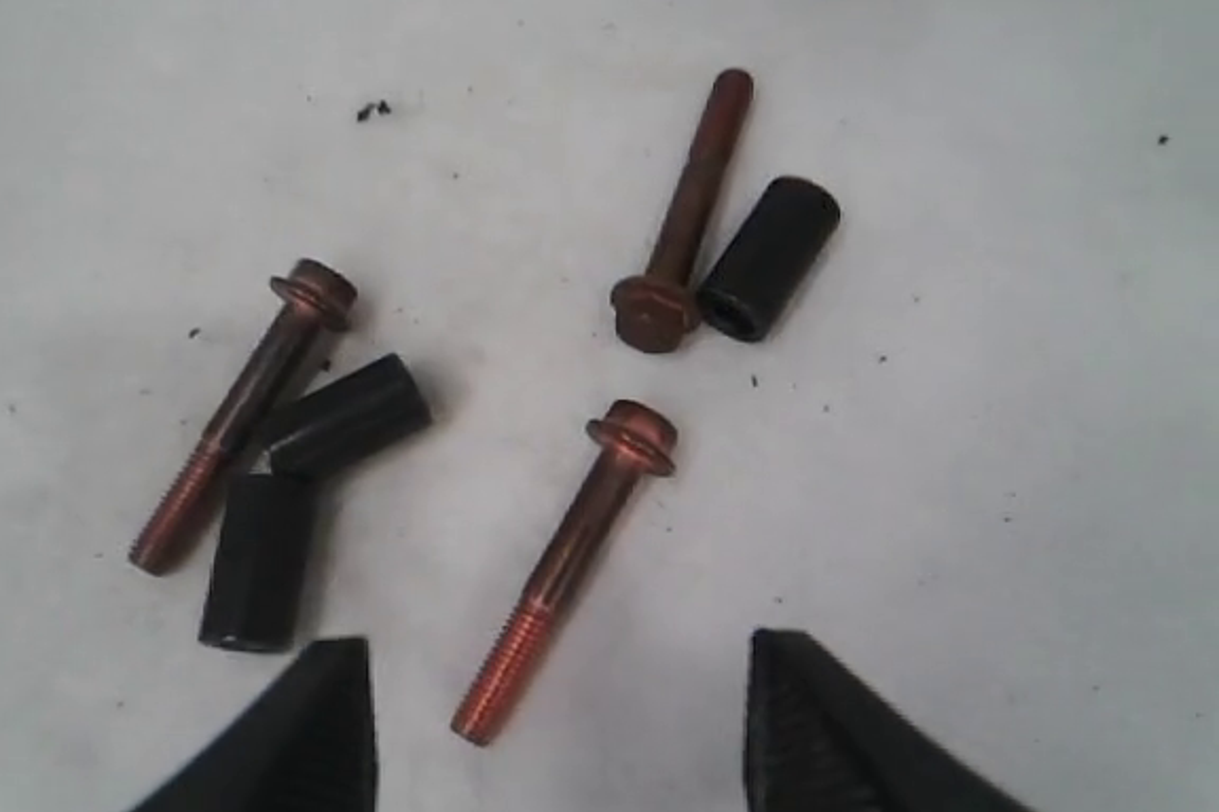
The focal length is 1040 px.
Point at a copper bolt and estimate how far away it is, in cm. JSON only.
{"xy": [633, 434], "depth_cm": 21.1}
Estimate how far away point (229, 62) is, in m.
0.270
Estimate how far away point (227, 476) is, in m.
0.225
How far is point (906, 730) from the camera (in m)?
0.092
